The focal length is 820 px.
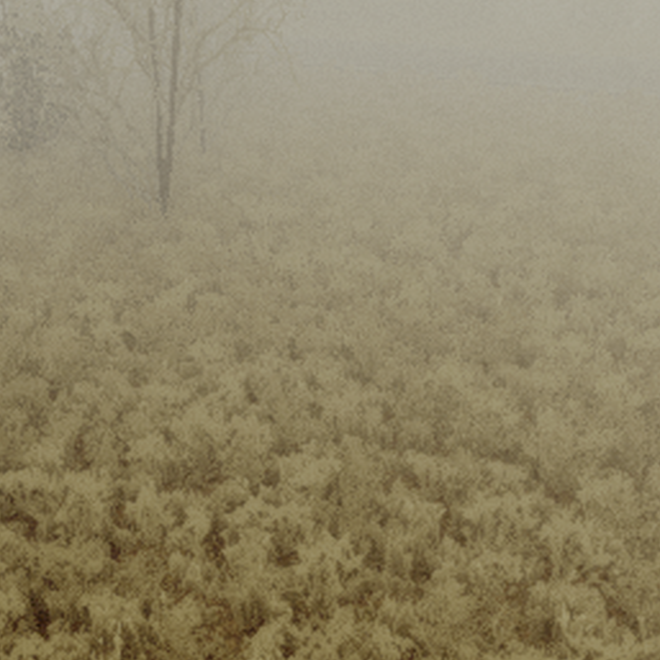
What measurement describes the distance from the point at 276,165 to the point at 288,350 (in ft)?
30.1

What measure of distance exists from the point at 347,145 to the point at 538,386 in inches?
509

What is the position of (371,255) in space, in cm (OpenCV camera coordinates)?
(57, -106, 1341)

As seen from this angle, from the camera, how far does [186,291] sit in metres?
12.0

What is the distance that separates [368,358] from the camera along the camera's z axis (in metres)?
10.3

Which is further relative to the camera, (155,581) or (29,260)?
(29,260)

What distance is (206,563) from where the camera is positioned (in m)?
6.75

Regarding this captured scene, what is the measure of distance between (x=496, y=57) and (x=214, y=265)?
24.3m

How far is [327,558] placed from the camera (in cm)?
644

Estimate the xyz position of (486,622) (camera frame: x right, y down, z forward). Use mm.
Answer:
(1165, 2202, 6046)

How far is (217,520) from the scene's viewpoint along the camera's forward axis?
7609 millimetres

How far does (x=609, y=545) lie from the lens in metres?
7.13

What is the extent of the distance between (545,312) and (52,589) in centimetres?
762

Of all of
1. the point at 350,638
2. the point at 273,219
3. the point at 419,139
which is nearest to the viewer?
the point at 350,638

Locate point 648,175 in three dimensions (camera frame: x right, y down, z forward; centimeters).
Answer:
(612, -281, 1796)

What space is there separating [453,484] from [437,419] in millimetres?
1634

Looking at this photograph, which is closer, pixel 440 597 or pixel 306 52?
pixel 440 597

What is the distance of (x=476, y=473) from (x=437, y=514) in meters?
0.63

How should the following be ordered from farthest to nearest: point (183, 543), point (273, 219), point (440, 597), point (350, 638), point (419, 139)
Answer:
point (419, 139), point (273, 219), point (183, 543), point (440, 597), point (350, 638)

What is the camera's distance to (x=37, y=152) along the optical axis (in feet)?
64.2

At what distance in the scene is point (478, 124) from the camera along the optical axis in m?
22.3

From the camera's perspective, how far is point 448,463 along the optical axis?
308 inches

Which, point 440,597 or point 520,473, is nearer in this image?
point 440,597
